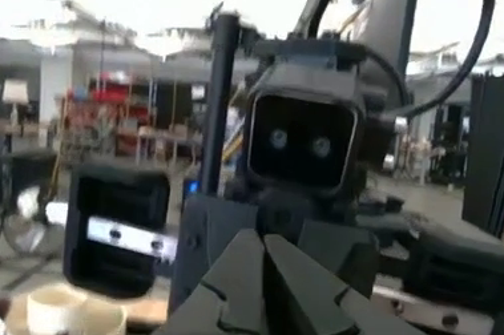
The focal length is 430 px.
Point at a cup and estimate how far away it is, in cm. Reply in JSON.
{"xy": [56, 301], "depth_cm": 45.9}
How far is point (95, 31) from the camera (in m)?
4.891
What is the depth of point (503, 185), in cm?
352.7
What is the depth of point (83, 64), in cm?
493.3
